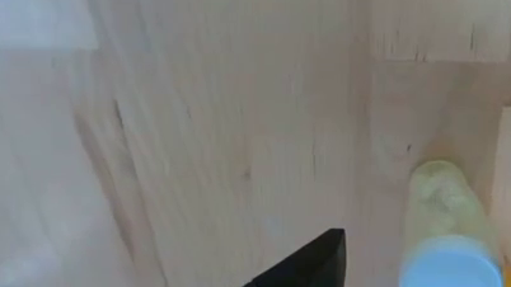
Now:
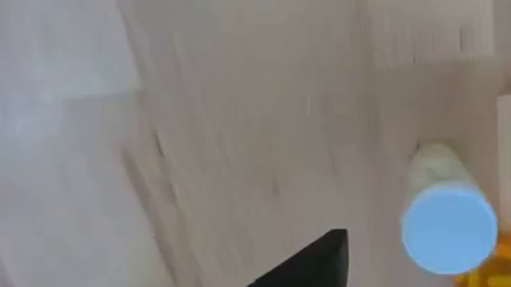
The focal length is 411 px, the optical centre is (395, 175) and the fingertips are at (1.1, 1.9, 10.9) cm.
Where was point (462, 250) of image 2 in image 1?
out of view
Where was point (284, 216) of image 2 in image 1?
[257, 203]
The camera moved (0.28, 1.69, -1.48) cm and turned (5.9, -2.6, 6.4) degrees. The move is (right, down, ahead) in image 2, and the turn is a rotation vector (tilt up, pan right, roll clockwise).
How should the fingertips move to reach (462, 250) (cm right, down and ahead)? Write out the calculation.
Same point in image 1: out of view, so can't triangulate
Depth ≈ 11.3 cm
Right of the camera = (x − centre x) × depth / focal length = (462 − 395) × 11.3 / 411 = 1.8 cm
Down from the camera = (y − centre y) × depth / focal length = (250 − 175) × 11.3 / 411 = 2.1 cm
From the fingertips = (right, down, depth) − fingertips = (1.8, 2.1, 11.3) − (1.1, 1.9, 10.9) = (0.7, 0.2, 0.4) cm
Between the fingers? yes
